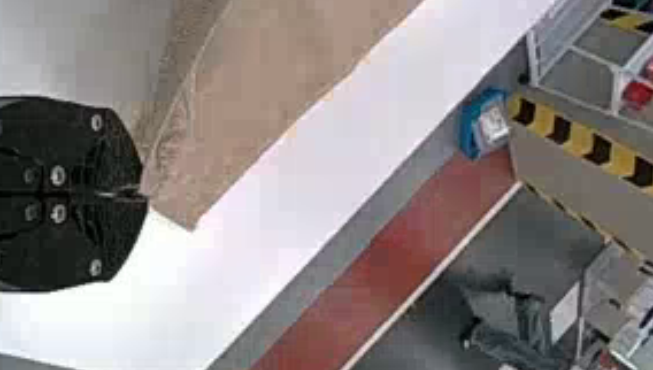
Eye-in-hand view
- In three-dimensional space, how far apart are the towel near (x=313, y=31) and the spot at (x=642, y=244)?
a: 5.59 meters b: 11.96 meters c: 2.62 meters
- c
- How much farther away does the spot at (x=440, y=210) sit than the towel near (x=313, y=31)?
a: 2.23 meters b: 4.27 meters
- a
- Estimate the real-world distance between the spot at (x=461, y=318) and the spot at (x=290, y=315).
a: 1.07 meters b: 1.50 meters c: 2.12 meters
- c
- By what amount is the spot at (x=461, y=318) deeper than the spot at (x=290, y=315)?
a: 0.84 meters b: 1.67 meters
- b
- What depth does the camera see the spot at (x=348, y=180) at?
a: 0.18 meters b: 0.60 meters c: 0.33 meters d: 1.11 meters
- b
- If you measured straight from the spot at (x=348, y=180) to the spot at (x=311, y=334) with a ruler, what would you get?
a: 2.05 meters b: 3.57 meters
- a
- Estimate the real-world distance between the spot at (x=440, y=210) and the spot at (x=518, y=265).
a: 4.01 meters b: 1.87 meters c: 18.47 meters d: 8.61 meters
- b
